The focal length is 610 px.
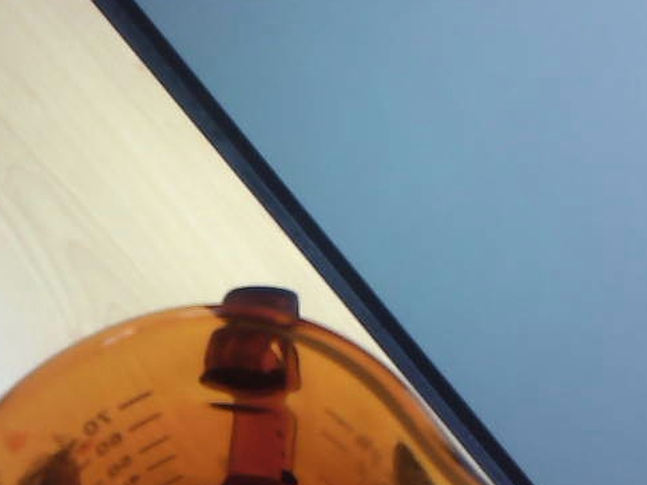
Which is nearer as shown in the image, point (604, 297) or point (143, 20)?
point (604, 297)

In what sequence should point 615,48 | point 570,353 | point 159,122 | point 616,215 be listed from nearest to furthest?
point 159,122
point 615,48
point 616,215
point 570,353

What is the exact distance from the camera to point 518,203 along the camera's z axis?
1.61m

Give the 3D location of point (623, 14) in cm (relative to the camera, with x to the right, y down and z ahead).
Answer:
(62.8, -48.0, 130.4)

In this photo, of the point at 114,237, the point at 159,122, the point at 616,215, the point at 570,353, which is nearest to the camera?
the point at 114,237

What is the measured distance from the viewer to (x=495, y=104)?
4.963ft

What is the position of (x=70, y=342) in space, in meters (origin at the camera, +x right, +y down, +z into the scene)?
(-0.151, 0.060, 0.357)

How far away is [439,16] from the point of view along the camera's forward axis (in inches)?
57.87

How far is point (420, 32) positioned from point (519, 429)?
1.22 meters

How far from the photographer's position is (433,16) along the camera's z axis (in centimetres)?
147.6

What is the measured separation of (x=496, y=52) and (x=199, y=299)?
4.025 ft

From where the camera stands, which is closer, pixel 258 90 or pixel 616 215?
pixel 616 215

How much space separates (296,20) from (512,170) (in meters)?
0.70

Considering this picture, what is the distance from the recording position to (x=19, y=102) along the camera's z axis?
17.06 inches

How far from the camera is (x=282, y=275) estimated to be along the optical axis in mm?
523

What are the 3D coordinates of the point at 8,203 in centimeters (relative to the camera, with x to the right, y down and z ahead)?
(-20.2, -2.5, 38.0)

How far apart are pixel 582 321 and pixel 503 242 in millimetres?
294

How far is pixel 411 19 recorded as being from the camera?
4.928ft

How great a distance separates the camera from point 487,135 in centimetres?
155.7

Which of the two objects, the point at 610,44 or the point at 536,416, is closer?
the point at 610,44

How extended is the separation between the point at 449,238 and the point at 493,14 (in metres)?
0.61

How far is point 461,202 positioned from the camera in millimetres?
1672

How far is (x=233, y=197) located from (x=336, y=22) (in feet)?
3.89
